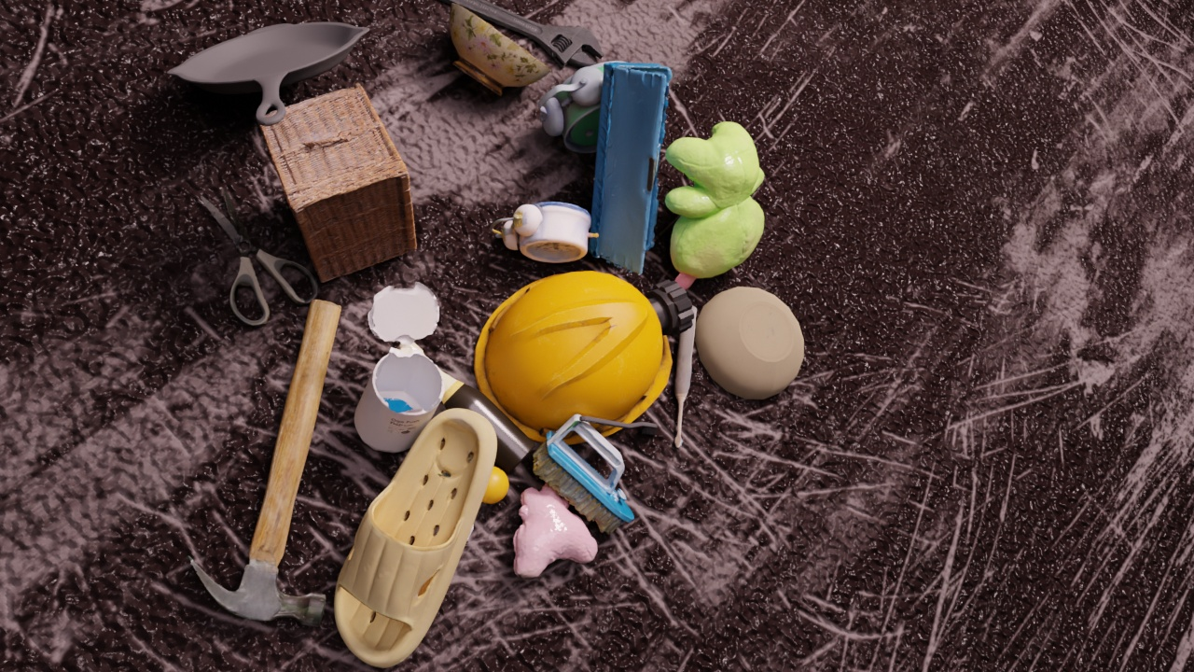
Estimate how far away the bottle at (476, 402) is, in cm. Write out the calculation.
Edges: (398, 343), (523, 460)
Physical size parallel to the image plane ≈ 18.8 cm
Apparent size = √((523 − 398)² + (460 − 343)²) = 171 px
Focal length ≈ 860 px
Distance from the camera = focal length × physical size ÷ apparent size = 860 × 18.8 ÷ 171 = 94.5 cm
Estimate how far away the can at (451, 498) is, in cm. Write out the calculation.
Edges: (444, 451), (444, 543)
Physical size parallel to the image plane ≈ 9.7 cm
Apparent size = 543 − 451 = 92 px
Distance from the camera = focal length × physical size ÷ apparent size = 860 × 9.7 ÷ 92 = 90.7 cm
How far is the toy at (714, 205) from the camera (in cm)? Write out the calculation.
Edges: (713, 126), (729, 270)
Physical size parallel to the image plane ≈ 18.2 cm
Apparent size = √((729 − 713)² + (270 − 126)²) = 145 px
Distance from the camera = focal length × physical size ÷ apparent size = 860 × 18.2 ÷ 145 = 107.9 cm
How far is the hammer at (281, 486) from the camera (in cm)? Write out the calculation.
Edges: (318, 300), (299, 622)
Physical size parallel to the image plane ≈ 32.9 cm
Apparent size = √((318 − 299)² + (622 − 300)²) = 323 px
Distance from the camera = focal length × physical size ÷ apparent size = 860 × 32.9 ÷ 323 = 87.6 cm
